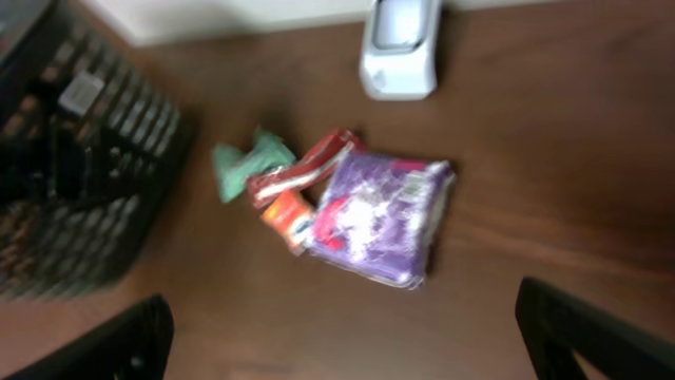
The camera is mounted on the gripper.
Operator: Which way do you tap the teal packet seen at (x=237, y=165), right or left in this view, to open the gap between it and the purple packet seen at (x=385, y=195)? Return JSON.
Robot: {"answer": "left"}
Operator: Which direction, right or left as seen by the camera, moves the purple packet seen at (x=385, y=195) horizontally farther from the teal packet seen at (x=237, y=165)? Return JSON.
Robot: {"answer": "right"}
